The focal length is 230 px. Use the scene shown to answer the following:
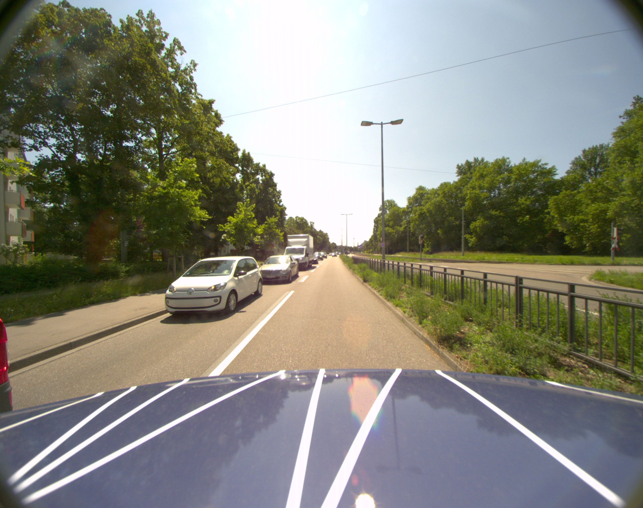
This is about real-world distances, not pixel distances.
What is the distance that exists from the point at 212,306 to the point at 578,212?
57.8 metres

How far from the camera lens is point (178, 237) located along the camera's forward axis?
11.1 m

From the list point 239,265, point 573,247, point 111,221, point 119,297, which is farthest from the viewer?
point 573,247

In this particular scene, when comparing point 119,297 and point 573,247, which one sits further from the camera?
point 573,247

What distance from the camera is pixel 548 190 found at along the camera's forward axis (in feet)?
165

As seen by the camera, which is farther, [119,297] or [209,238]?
[209,238]

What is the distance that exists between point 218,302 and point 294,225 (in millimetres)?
59215

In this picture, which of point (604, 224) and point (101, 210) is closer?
point (101, 210)

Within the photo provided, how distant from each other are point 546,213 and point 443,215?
20615mm

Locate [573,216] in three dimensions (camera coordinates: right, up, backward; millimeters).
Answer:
(38092, 5991, -34284)

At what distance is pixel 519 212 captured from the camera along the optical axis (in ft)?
160

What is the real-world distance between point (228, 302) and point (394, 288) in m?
4.98

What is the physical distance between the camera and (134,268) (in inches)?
526

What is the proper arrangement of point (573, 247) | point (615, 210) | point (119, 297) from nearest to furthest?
point (119, 297)
point (615, 210)
point (573, 247)

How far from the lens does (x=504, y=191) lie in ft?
173

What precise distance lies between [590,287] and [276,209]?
126 ft

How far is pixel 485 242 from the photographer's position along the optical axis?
52754 mm

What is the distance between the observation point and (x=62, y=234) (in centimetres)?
4339

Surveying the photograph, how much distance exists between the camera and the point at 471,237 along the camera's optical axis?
55038mm

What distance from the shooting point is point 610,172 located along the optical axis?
35.7 metres

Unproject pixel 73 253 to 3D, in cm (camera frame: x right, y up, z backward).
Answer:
(-6102, 84, -5535)

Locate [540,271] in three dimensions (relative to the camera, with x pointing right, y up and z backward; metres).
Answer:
(14.86, -1.06, -15.39)

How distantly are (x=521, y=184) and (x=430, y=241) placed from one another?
79.3 ft
